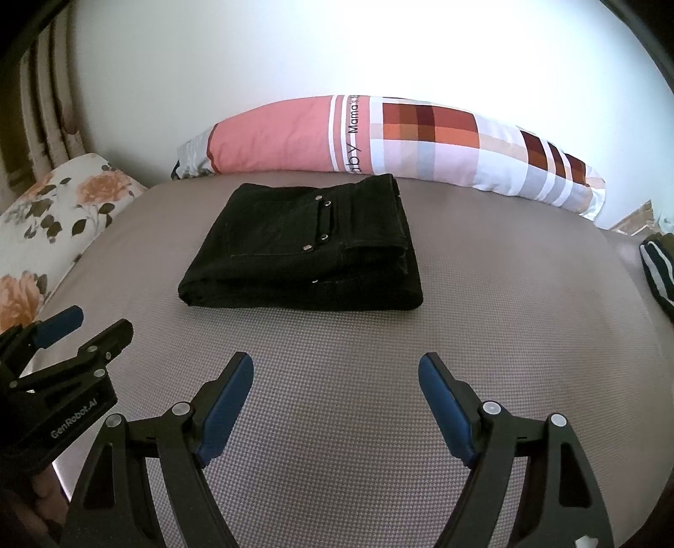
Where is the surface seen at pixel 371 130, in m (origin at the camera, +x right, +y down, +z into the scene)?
(0.061, -0.268, 0.390)

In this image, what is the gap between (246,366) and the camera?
4.03 inches

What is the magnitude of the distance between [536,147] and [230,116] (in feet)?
2.208

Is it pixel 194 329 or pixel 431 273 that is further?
pixel 431 273

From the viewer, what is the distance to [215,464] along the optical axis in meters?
0.158

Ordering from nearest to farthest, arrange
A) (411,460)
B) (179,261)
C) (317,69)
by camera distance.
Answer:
(411,460) < (179,261) < (317,69)

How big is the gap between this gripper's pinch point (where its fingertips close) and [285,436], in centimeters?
10.2

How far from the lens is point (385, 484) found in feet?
0.484

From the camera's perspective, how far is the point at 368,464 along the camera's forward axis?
16.0 centimetres

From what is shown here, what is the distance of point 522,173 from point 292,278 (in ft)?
1.468

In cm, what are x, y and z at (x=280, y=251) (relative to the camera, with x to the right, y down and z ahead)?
(-5.9, -3.7, 27.1)

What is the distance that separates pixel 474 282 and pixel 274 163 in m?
0.436

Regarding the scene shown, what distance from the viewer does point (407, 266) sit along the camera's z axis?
0.254 metres

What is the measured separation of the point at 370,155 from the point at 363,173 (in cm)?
4.7

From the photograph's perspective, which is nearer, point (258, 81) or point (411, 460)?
point (411, 460)

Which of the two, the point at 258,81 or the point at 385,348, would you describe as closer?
the point at 385,348

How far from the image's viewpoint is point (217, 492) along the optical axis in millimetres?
140

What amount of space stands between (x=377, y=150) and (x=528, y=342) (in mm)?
376

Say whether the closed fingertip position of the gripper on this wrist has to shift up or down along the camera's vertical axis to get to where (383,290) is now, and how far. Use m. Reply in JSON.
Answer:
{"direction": "up", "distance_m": 0.033}

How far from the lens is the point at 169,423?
0.062 metres

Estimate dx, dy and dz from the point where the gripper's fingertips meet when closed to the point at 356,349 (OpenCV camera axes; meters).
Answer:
(0.017, 0.020, 0.099)

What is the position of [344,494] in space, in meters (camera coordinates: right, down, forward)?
(0.006, 0.150, 0.145)

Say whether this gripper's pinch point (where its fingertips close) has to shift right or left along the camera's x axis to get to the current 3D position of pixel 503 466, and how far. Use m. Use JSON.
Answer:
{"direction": "right", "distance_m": 0.043}

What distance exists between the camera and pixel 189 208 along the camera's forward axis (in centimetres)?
43.5

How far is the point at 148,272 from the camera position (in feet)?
1.039

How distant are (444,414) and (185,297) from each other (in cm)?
26.7

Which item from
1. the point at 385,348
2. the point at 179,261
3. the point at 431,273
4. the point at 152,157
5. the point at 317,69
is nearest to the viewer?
the point at 385,348
